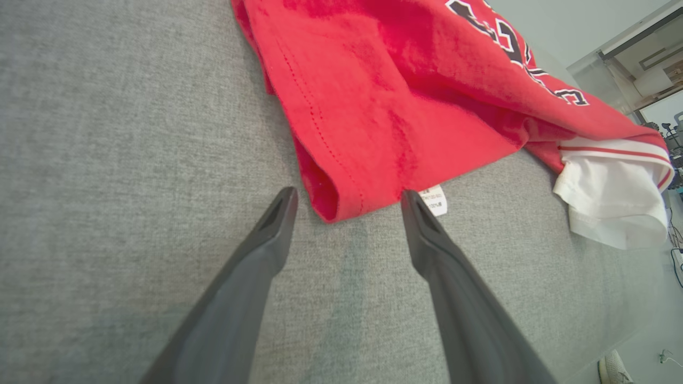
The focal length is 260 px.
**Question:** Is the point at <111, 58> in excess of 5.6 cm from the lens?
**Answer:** yep

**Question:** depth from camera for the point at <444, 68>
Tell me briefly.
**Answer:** The point at <444, 68> sits about 14.9 cm away.

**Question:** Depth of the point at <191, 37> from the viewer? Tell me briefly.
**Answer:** Somewhere near 11.2 cm.

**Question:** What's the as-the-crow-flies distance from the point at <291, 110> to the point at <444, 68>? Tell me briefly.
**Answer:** 9.8 cm or so.

